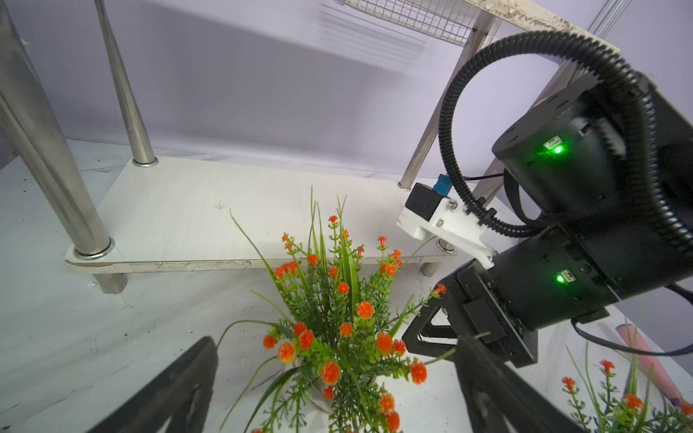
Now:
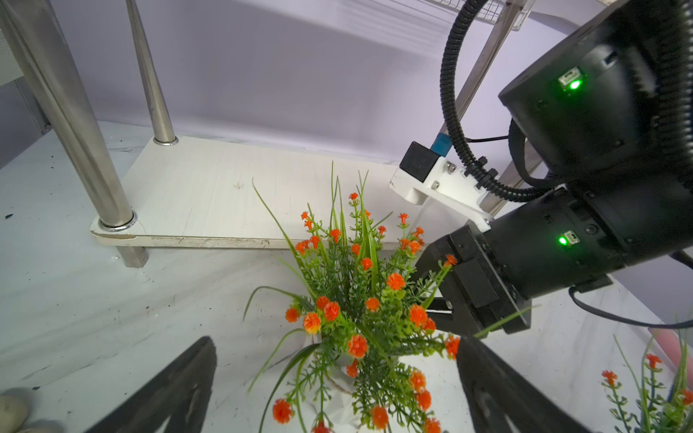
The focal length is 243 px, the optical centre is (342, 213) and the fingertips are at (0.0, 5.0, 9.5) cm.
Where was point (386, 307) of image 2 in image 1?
[358, 333]
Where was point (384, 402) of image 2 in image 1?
[358, 424]
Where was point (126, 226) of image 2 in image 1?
[102, 253]
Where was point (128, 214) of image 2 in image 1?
[105, 241]
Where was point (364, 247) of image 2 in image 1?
[343, 270]
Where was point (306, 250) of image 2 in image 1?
[285, 275]
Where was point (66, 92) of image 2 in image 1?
[39, 128]
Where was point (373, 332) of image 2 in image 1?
[347, 356]
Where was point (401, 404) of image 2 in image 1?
[375, 424]
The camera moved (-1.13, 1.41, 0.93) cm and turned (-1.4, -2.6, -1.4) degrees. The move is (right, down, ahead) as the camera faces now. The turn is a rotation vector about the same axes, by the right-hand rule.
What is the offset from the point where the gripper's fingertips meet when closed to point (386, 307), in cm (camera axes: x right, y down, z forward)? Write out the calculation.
In image 1: (358, 333)
Lens distortion: small
Without the rotation = (358, 333) rotated by (1.4, 2.6, 1.4) degrees = (366, 327)
Shift in x = 366 - 386 = -20 px
Pixels from centre = 366 - 342 = 24 px
Depth = (focal length · move right - pixels from centre · move ahead) / shift = (243 · (-1.13) - 24 · 0.93) / (-20) = (-274.59 - 22.32) / (-20) = -296.91 / (-20) = 14.8 cm
Right of the camera ≈ 2.7 cm
Down from the camera ≈ 5.4 cm
From the fingertips = (right, down, depth) - fingertips = (2.7, 5.4, 14.8) - (0.0, 5.0, 9.5) = (2.7, 0.4, 5.3) cm
Between the fingers? no
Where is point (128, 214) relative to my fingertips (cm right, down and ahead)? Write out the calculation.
In image 1: (105, 241)
Lens distortion: small, but non-square pixels can throw off triangulation
Depth ≈ 24.5 cm
Right of the camera = (x - centre x) · depth / focal length = (128 - 342) · 24.5 / 243 = -21.6 cm
Down from the camera = (y - centre y) · depth / focal length = (214 - 213) · 24.5 / 243 = 0.1 cm
From the fingertips = (right, down, depth) - fingertips = (-21.6, 0.1, 24.5) - (0.0, 5.0, 9.5) = (-21.6, -4.9, 15.0) cm
Between the fingers? no
